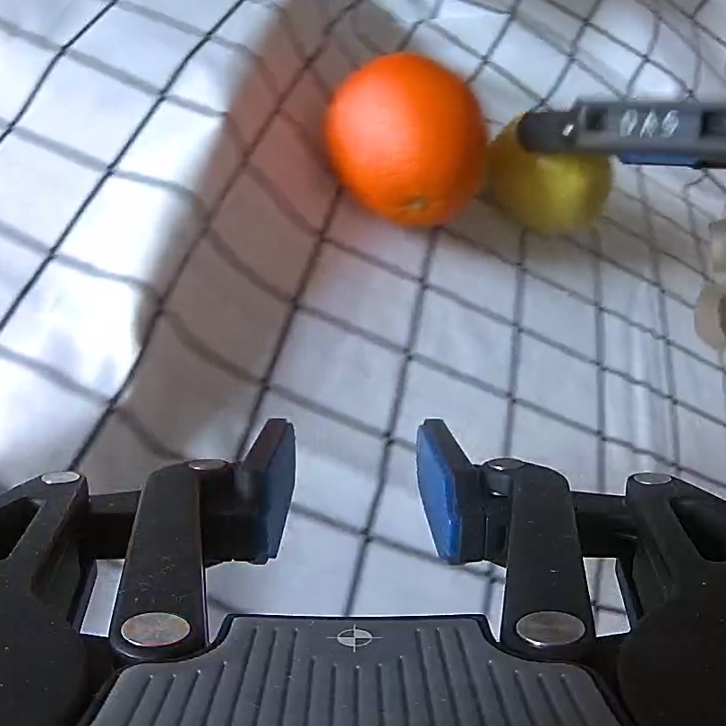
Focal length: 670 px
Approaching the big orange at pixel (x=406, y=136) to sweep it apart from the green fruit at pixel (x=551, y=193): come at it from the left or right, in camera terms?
right
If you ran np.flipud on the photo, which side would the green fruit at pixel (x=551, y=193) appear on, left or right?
right
